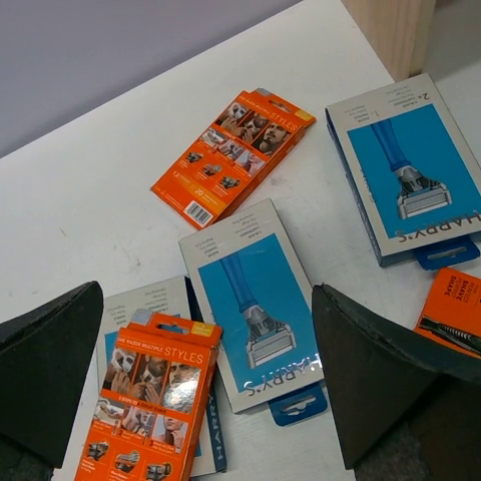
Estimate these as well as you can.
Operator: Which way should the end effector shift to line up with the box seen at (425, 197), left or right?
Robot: right
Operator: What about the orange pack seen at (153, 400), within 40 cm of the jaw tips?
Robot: yes
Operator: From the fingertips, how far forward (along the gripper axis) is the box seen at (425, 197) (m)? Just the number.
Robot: 0.19
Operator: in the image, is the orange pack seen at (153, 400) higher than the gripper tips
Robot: no
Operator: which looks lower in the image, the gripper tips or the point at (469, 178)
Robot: the gripper tips
